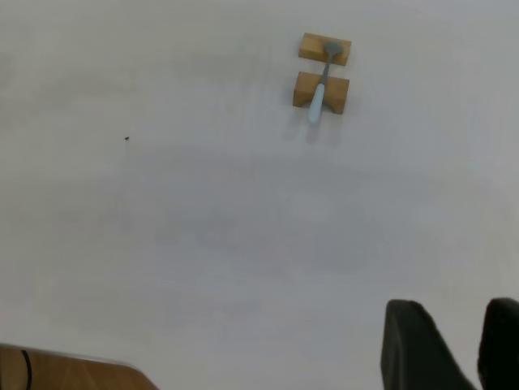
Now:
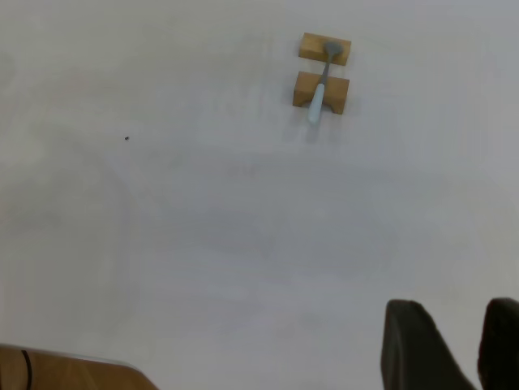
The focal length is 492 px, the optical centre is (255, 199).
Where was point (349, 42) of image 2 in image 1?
[349, 42]
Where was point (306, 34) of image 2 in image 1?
[306, 34]
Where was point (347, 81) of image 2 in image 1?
[347, 81]
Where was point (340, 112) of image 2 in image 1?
[340, 112]
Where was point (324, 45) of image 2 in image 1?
[324, 46]
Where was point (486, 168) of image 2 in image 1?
[485, 168]
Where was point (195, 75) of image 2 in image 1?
[195, 75]
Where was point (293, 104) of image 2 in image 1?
[293, 104]
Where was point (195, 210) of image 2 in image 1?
[195, 210]
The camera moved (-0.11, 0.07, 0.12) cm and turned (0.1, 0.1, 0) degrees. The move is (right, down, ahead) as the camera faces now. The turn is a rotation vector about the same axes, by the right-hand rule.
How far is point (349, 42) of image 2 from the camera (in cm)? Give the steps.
Same point in image 1: (349, 42)
Lens distortion: small
Without the rotation = (349, 42) rotated by (-0.1, -0.1, 0) degrees = (348, 43)
Shift in x = 348 - 349 = -1 px, too small to triangulate
Depth ~ 61.2 cm
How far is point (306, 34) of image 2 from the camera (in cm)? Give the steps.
Same point in image 1: (306, 34)
Lens distortion: small
Without the rotation = (306, 34) rotated by (-0.1, -0.1, 0) degrees = (305, 35)
Shift in x = 305 - 306 = -1 px, too small to triangulate
Depth ~ 61.9 cm
